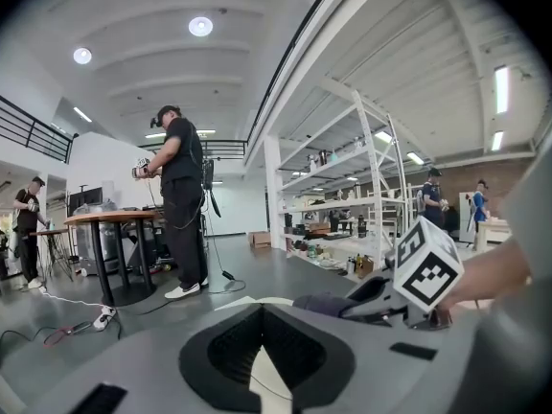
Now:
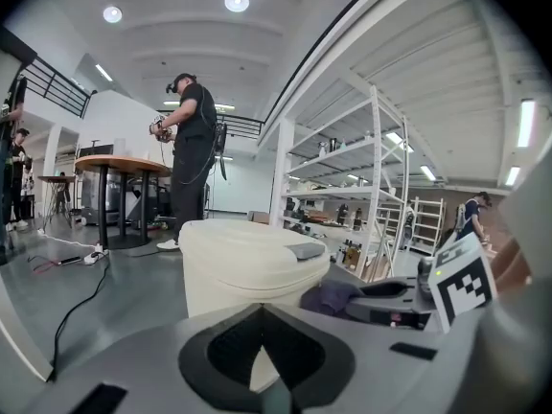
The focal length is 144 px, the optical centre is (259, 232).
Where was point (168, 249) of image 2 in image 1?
[176, 298]
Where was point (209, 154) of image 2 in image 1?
[199, 194]
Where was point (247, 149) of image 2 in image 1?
[235, 170]
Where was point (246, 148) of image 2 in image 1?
[234, 169]
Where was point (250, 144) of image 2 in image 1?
[237, 164]
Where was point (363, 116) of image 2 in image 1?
[348, 121]
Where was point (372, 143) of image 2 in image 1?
[365, 151]
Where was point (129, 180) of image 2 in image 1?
[123, 226]
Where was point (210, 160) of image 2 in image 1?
[201, 200]
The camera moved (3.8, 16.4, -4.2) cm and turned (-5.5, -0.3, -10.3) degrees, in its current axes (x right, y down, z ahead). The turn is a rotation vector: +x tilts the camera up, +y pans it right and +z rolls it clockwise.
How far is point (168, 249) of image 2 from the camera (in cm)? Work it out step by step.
Same point in image 1: (176, 298)
Lens distortion: too large to triangulate
Depth by eye: about 112.7 cm
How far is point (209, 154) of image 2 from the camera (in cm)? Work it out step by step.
Same point in image 1: (199, 194)
Lens distortion: too large to triangulate
Depth by eye: about 108.6 cm
